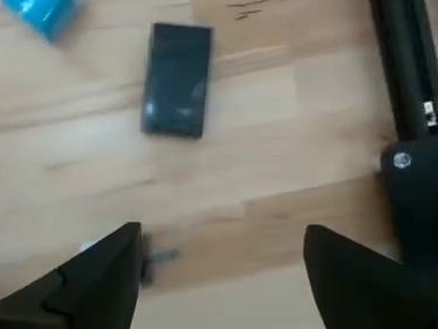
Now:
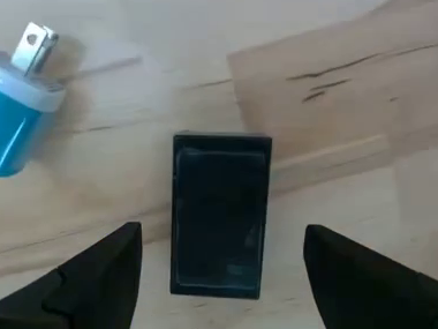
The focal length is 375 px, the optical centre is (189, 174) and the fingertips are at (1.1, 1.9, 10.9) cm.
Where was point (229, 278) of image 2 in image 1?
[179, 119]
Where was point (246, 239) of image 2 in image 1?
[193, 91]
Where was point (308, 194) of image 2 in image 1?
[238, 80]
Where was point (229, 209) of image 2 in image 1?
[183, 69]
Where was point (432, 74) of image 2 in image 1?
[311, 11]
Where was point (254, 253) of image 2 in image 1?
[198, 101]
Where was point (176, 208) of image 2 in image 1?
[152, 66]
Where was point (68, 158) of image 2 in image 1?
[80, 46]
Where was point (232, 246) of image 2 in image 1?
[182, 96]
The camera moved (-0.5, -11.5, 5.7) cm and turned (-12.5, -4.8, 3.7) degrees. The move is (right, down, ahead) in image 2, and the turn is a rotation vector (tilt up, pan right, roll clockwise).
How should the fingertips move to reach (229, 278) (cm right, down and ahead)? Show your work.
Match in image 1: (179, 119)
Lens distortion: small
With the camera's turn undone = (179, 119) rotated by (12.5, 4.8, -3.7) degrees = (204, 31)
Shift in y = 31 - 278 = -247 px
Pixels from centre = 31 - 174 = -143 px
Depth = (focal length * move down - pixels from centre * move ahead) / shift = (375 * (-11.5) - (-143) * 5.7) / (-247) = (-4312.5 - (-815.1)) / (-247) = -3497.4 / (-247) = 14.2 cm
Right of the camera = (x - centre x) * depth / focal length = (229 - 189) * 14.2 / 375 = 1.5 cm
Down from the camera = (y - centre y) * depth / focal length = (278 - 174) * 14.2 / 375 = 3.9 cm
From the fingertips = (right, down, depth) - fingertips = (1.5, 3.9, 14.2) - (1.1, 1.9, 10.9) = (0.4, 2.0, 3.3) cm
Would the fingertips close on that exact spot? no
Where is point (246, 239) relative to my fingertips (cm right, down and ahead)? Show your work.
Match in image 1: (193, 91)
Lens distortion: small
With the camera's turn undone = (193, 91) rotated by (12.5, 4.8, -3.7) degrees = (218, -2)
Shift in y = -2 - 239 = -241 px
Pixels from centre = -2 - 174 = -176 px
Depth = (focal length * move down - pixels from centre * move ahead) / shift = (375 * (-11.5) - (-176) * 5.7) / (-241) = (-4312.5 - (-1003.2)) / (-241) = -3309.3 / (-241) = 13.7 cm
Right of the camera = (x - centre x) * depth / focal length = (246 - 189) * 13.7 / 375 = 2.1 cm
Down from the camera = (y - centre y) * depth / focal length = (239 - 174) * 13.7 / 375 = 2.4 cm
From the fingertips = (right, down, depth) - fingertips = (2.1, 2.4, 13.7) - (1.1, 1.9, 10.9) = (1.0, 0.5, 2.8) cm
Would the fingertips close on that exact spot? no
